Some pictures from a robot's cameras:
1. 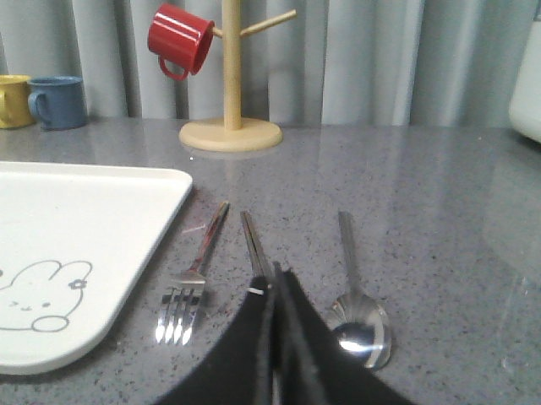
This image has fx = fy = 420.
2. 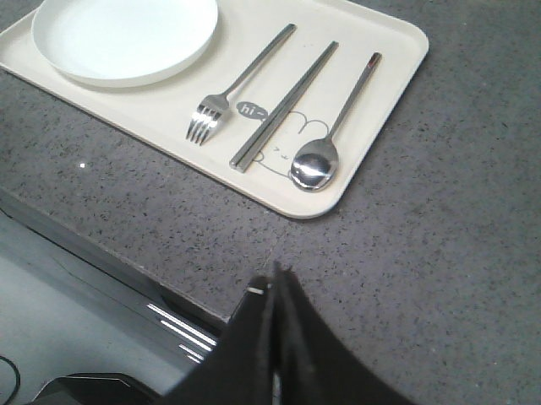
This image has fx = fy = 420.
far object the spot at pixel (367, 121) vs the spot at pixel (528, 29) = spot at pixel (528, 29)
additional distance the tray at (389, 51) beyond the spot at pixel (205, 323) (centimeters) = 11
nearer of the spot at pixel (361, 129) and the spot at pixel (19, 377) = spot at pixel (361, 129)
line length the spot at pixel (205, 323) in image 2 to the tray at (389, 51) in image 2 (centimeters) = 32
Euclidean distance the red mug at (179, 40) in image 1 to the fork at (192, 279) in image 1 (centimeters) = 36
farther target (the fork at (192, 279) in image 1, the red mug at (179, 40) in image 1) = red mug
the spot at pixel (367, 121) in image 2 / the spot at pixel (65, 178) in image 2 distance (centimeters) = 26
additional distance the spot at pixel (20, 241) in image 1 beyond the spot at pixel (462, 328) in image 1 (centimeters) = 8
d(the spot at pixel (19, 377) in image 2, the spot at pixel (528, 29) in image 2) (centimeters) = 126
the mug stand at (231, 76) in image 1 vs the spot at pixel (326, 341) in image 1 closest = spot at pixel (326, 341) in image 1
